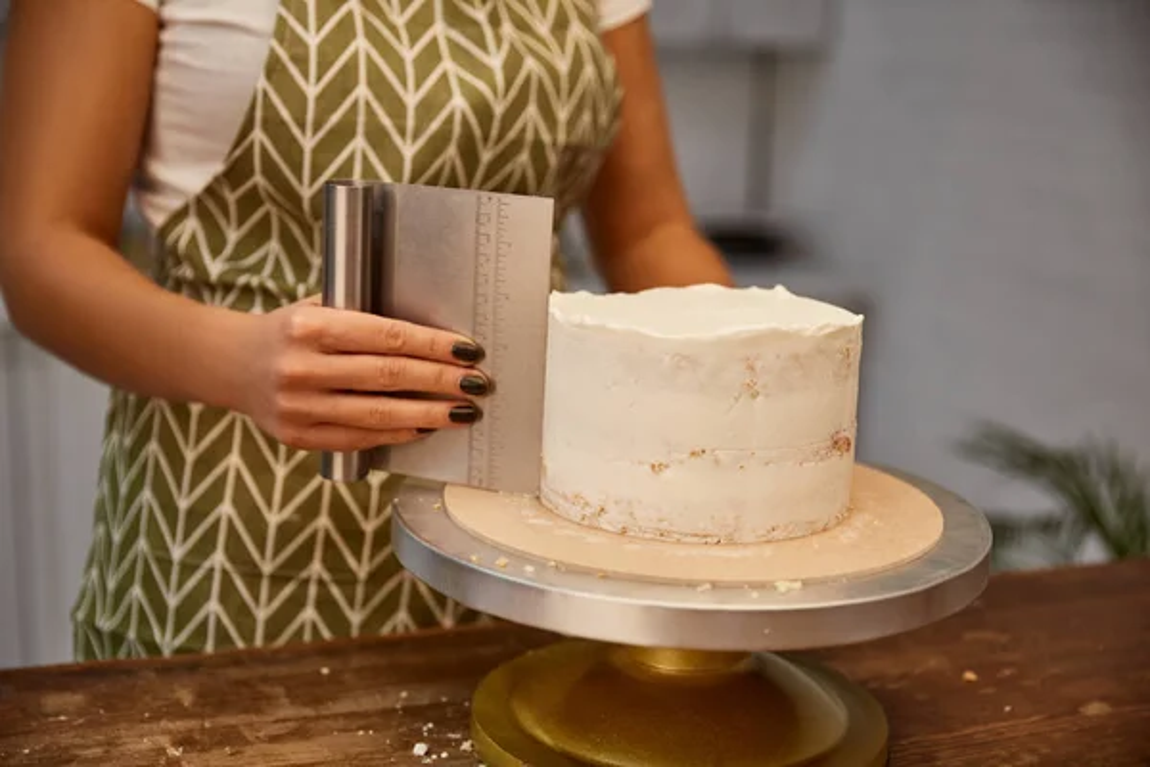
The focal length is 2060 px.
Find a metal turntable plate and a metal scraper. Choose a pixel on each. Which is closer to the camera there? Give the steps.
Metal turntable plate: pixel (692, 603), depth ~ 95.6 cm
Metal scraper: pixel (459, 296), depth ~ 109.6 cm
Compare the depths: 95.6 < 109.6
Closer to the camera: metal turntable plate
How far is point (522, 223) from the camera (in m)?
1.079
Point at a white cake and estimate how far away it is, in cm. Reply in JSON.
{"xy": [698, 413], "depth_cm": 103.6}
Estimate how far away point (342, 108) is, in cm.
124.7
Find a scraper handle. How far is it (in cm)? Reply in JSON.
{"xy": [347, 284], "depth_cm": 107.7}
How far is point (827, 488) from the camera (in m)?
1.080
